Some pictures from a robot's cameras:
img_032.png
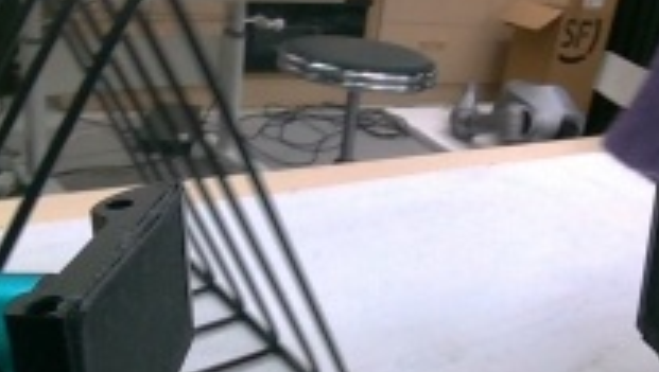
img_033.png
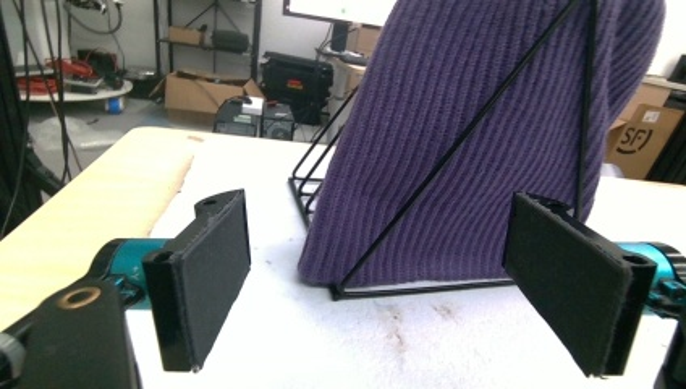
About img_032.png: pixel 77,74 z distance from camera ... 72.6 inches
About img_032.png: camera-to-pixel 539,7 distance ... 126.0 inches
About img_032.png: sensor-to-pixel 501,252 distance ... 17.9 inches
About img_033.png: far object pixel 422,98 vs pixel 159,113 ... pixel 159,113
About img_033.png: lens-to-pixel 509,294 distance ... 9.3 inches
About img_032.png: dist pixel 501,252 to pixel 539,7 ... 118.6 inches
